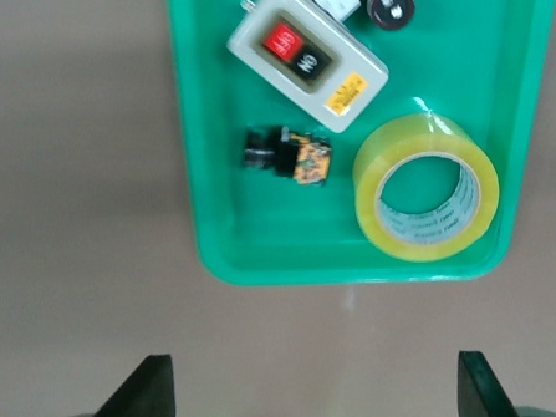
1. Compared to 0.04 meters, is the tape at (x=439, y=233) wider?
Yes
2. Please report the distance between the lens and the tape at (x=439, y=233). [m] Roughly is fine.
0.38 meters
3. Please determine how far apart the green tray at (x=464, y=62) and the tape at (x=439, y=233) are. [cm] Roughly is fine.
13 centimeters
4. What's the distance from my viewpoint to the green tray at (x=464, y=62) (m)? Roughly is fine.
0.36 meters
